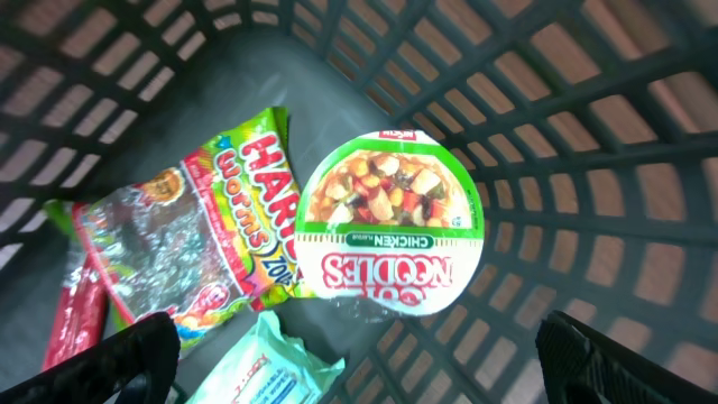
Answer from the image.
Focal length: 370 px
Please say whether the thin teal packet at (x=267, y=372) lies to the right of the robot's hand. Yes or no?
no

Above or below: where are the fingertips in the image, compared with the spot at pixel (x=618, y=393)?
above

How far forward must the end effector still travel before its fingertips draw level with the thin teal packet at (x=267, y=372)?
approximately 10.2cm

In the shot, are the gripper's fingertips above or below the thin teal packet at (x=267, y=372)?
above

